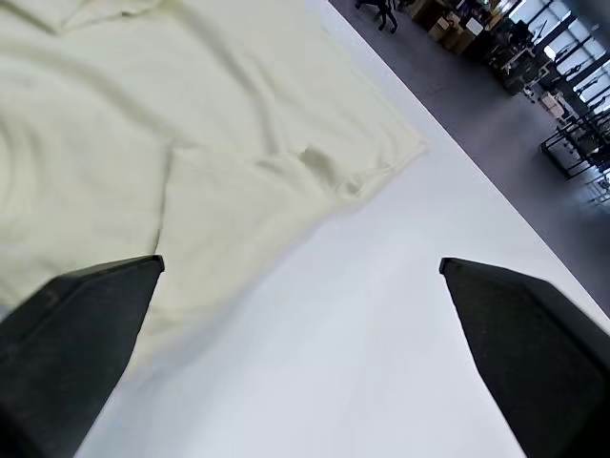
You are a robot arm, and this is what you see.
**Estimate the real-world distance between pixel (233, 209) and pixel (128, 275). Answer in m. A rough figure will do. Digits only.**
0.14

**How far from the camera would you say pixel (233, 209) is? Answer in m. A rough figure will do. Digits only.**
0.22

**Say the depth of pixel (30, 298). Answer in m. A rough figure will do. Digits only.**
0.06

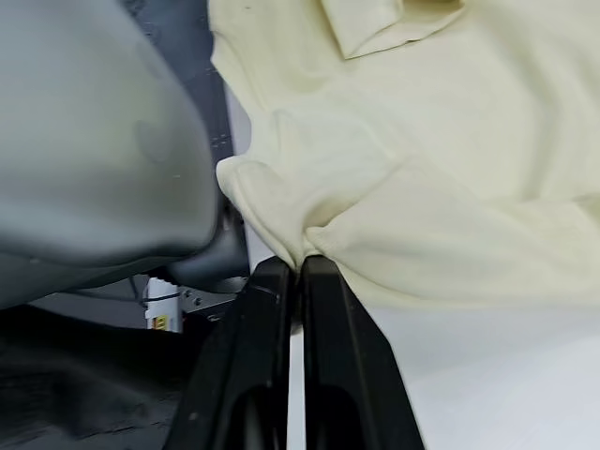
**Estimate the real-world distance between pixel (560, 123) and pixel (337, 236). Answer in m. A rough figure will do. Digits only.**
0.18

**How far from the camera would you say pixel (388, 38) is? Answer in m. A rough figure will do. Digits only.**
0.21

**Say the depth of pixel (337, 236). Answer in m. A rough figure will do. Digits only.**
0.10

